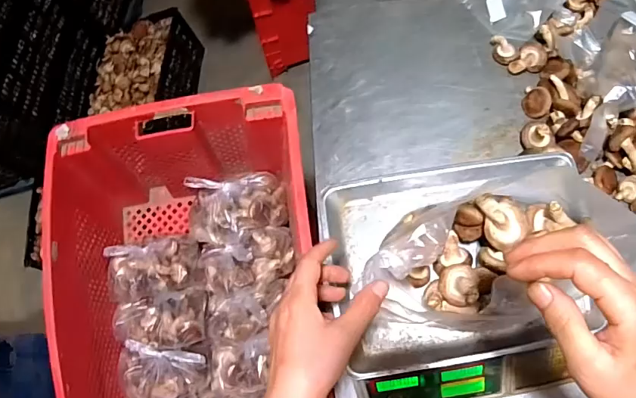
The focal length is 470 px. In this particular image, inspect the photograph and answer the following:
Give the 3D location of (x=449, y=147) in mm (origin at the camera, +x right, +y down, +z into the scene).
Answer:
(204, -85, 714)

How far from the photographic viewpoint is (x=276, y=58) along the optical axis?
1.712 metres

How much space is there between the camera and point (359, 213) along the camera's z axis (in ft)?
1.947

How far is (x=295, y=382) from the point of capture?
34.3 centimetres

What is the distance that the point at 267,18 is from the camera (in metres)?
1.514

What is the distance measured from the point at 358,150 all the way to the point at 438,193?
19.8cm

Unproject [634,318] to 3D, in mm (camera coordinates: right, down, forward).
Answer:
(176, 62, 209)

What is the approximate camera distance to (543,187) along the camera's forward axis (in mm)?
495

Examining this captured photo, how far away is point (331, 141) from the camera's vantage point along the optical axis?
2.492 ft

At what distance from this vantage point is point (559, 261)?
0.239 metres

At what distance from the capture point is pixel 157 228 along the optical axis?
984 mm

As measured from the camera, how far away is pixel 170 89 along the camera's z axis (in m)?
1.692

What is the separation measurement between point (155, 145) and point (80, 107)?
3.778 ft

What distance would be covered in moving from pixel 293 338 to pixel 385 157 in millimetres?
426

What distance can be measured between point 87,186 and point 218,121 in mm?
265

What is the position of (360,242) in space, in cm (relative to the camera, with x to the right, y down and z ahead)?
(5.3, 5.4, 57.7)
